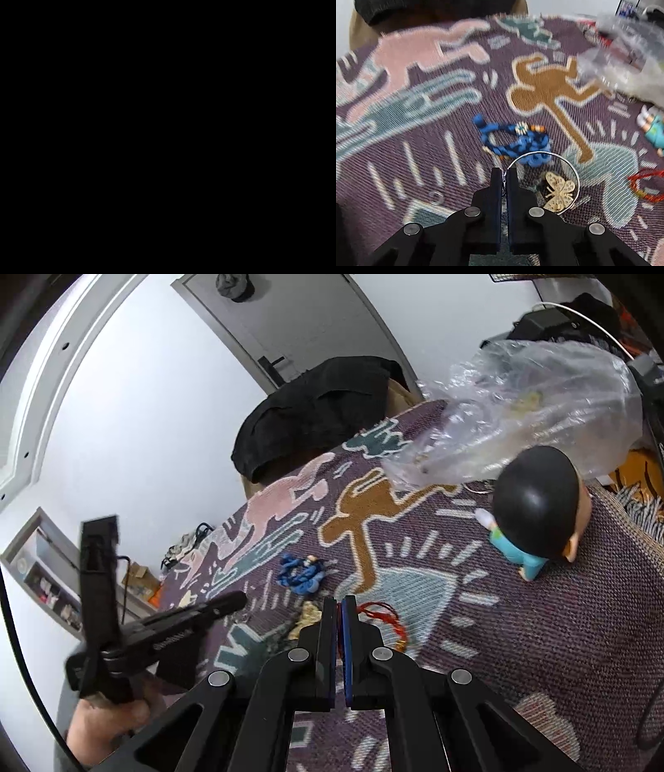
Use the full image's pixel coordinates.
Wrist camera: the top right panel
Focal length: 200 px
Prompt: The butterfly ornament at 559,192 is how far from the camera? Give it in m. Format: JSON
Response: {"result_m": 0.172}

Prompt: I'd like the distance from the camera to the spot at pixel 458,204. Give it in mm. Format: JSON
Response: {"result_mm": 170}

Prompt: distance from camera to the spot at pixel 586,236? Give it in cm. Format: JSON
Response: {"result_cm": 6.5}

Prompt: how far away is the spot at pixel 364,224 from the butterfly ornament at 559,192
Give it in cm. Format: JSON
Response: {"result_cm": 19.4}

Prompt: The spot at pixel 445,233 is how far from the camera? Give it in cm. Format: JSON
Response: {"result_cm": 6.7}

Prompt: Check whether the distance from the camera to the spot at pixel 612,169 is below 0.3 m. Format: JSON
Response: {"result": true}

